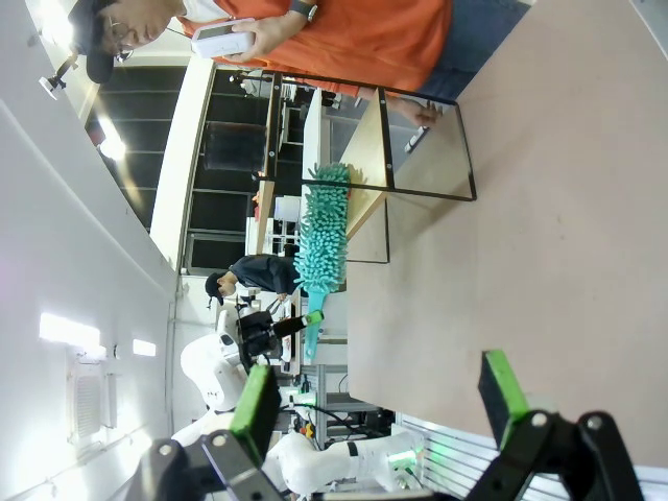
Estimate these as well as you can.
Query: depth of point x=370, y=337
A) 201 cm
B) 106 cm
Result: B
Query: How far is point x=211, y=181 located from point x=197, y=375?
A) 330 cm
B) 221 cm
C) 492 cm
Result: C
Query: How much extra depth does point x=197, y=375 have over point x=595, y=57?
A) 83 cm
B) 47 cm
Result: B
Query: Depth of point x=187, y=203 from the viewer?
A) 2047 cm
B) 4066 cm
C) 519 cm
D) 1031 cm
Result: C
